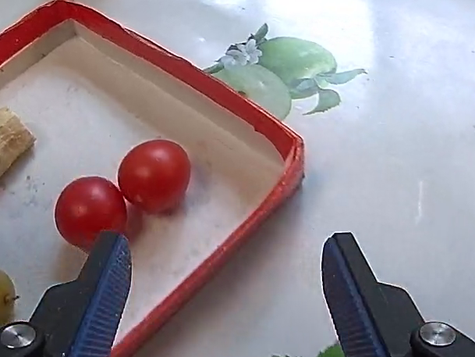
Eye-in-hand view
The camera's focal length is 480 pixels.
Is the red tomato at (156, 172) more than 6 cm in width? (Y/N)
N
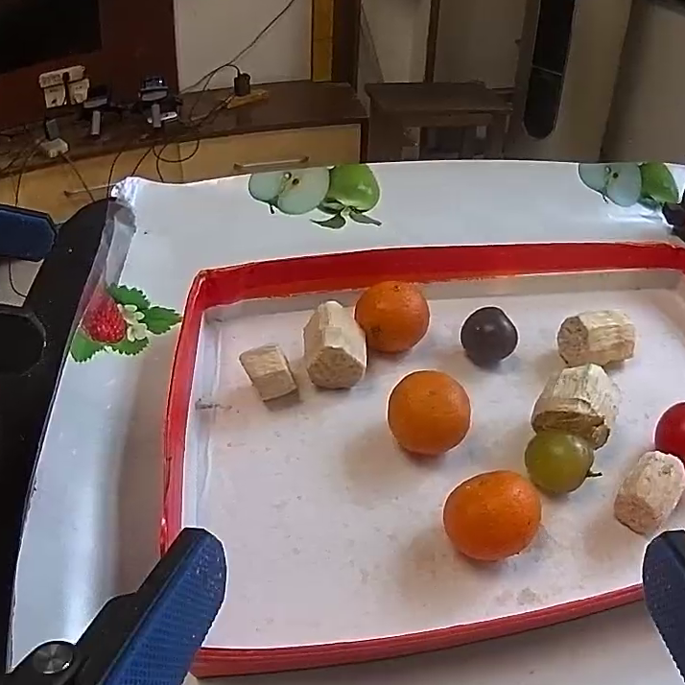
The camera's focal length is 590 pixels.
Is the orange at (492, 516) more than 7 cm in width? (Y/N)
N
